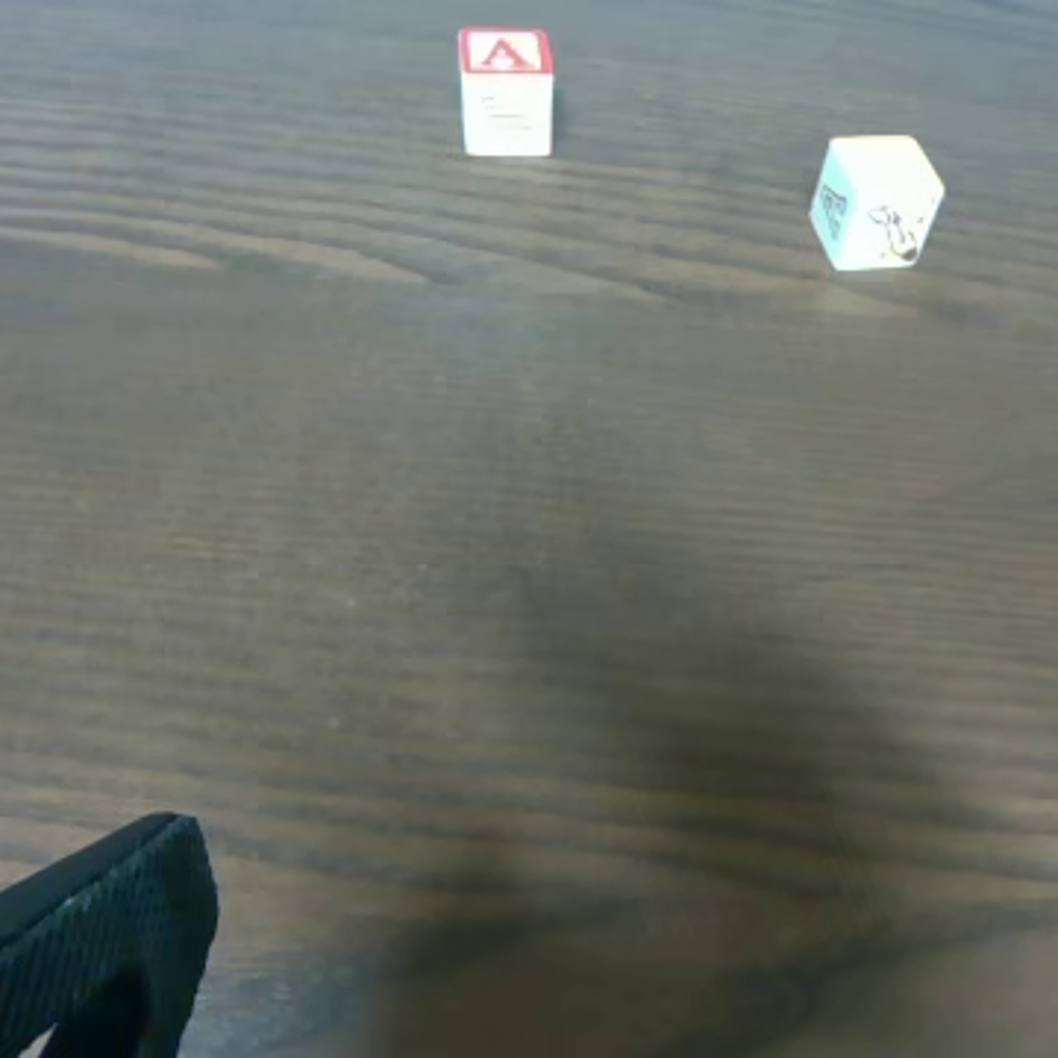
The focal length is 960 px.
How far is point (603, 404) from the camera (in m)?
0.271
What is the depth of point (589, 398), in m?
0.271
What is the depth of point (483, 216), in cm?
31.3
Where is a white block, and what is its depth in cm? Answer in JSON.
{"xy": [506, 60], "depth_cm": 31.1}
